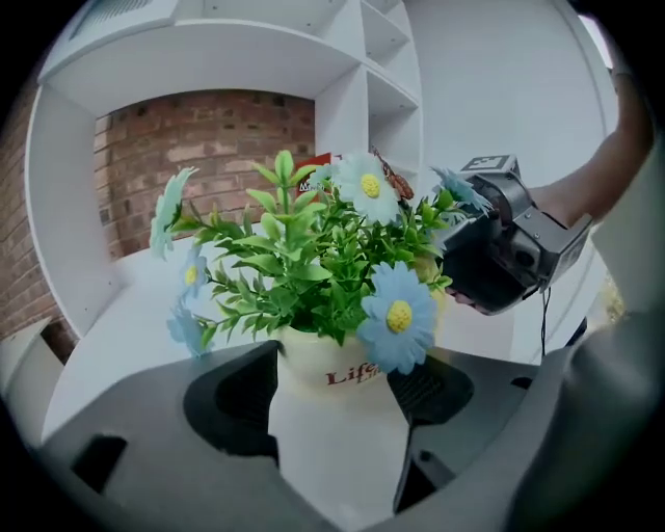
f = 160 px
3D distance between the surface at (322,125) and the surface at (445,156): 42.1 cm
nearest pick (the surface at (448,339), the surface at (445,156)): The surface at (448,339)
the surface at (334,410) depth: 11.5 cm
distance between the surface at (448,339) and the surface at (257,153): 68.1 cm
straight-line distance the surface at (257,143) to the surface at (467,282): 64.4 cm
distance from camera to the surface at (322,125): 39.7 cm
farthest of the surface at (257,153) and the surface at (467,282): The surface at (257,153)
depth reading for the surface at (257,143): 41.8 cm
